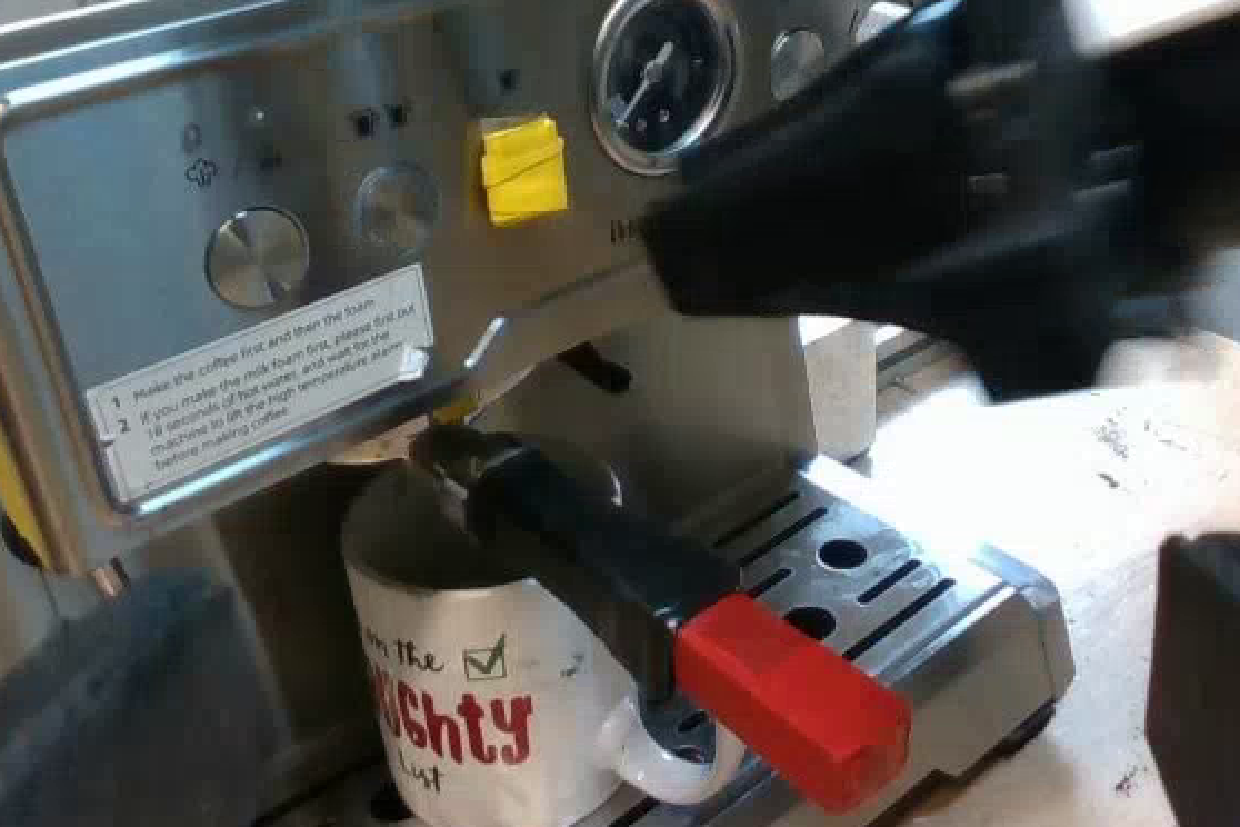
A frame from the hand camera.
Which is the more distant of the pressure gauge and the white instruction label?
It would be the pressure gauge.
Which is further into the scene, the white mug or the light wooden tabletop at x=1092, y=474?
The more distant is the light wooden tabletop.
how far away is the white instruction label at x=270, y=381 from the white mug at x=458, y=719
Use inches.
Close to 5.8 inches.
What is the depth value of the espresso machine? Use inches.
The espresso machine sits about 9.4 inches away.
